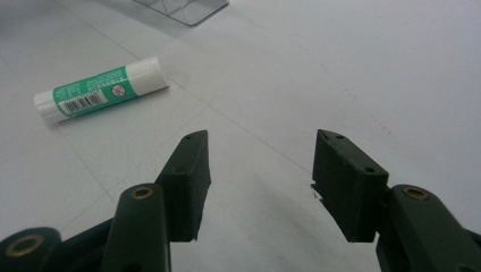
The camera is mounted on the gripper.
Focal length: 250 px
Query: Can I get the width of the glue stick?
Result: 0.023 meters
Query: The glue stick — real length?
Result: 0.093 meters
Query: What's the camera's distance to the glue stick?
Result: 0.186 meters
